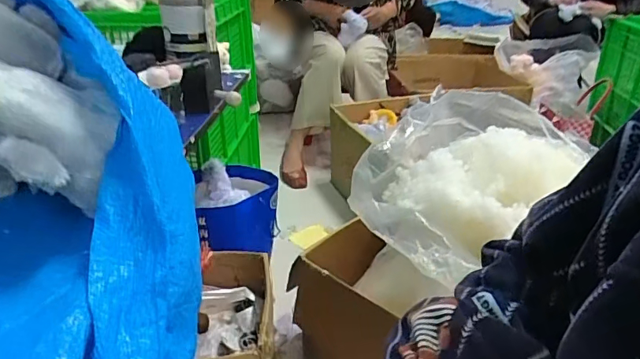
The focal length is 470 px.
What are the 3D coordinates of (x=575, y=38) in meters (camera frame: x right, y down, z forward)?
(1.121, -0.617, 2.056)

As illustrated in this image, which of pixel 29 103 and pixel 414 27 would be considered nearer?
pixel 29 103

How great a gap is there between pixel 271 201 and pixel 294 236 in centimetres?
37.0

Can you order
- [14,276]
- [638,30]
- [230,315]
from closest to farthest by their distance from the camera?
[14,276] < [230,315] < [638,30]

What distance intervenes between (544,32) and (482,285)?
2169 mm

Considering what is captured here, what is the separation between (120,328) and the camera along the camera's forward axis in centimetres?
32.8

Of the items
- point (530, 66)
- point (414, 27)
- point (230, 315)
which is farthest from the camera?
point (414, 27)

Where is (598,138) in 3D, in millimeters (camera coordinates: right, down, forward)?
(1027, -153, 1729)

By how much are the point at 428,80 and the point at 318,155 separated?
2.088ft

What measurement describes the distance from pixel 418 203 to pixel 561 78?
1712mm

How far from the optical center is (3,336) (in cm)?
31.7

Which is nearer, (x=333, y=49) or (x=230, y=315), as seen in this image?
(x=230, y=315)

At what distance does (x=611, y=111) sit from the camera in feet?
5.509

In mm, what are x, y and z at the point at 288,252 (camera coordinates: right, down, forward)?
(-91, 213, 1368)

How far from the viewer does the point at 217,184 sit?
1074mm

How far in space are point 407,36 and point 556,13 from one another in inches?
28.11

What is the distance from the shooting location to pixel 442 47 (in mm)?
2298

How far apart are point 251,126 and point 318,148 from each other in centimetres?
53.5

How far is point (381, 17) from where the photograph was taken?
6.249ft

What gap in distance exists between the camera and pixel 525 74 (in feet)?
6.757

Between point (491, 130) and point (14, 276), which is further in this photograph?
point (491, 130)

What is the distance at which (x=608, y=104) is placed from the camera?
5.514 feet

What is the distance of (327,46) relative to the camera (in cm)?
171.9
